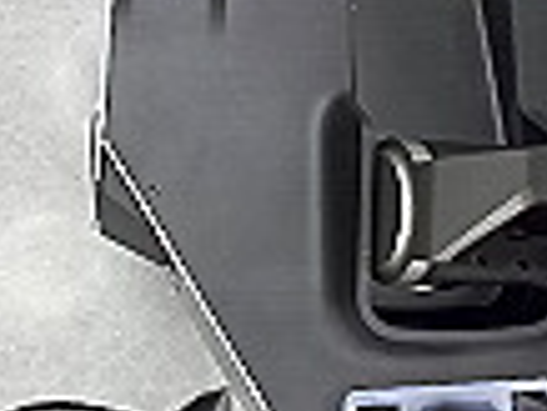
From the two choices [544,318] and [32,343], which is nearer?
[544,318]

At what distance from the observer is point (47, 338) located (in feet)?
2.250

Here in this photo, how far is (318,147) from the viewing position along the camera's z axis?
423 mm

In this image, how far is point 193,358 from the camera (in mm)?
714

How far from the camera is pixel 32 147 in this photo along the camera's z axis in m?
0.683

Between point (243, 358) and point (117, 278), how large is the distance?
0.379 metres

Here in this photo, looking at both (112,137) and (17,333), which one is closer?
(112,137)

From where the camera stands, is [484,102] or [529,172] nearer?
[529,172]

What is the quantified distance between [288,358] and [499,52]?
411 mm

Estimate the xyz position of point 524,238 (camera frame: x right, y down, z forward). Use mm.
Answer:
(154, 20, 272)

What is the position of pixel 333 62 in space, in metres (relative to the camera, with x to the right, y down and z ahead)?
(0.059, -0.140, 0.443)

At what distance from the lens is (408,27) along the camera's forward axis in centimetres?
51.1

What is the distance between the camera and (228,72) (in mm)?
424

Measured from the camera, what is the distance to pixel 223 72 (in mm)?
423

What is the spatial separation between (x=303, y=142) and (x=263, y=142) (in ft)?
0.124

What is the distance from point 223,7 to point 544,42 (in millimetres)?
357

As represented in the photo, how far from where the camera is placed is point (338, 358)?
40.2 centimetres

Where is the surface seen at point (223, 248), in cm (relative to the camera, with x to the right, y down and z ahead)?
(-4.3, 3.7, 39.8)

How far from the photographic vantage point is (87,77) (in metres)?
0.696

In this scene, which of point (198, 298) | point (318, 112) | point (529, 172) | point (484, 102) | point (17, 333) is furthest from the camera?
point (17, 333)

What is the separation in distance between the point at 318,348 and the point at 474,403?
159mm

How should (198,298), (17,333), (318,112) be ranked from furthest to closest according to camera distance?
(17,333) > (318,112) > (198,298)

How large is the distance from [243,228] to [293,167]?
0.238 feet
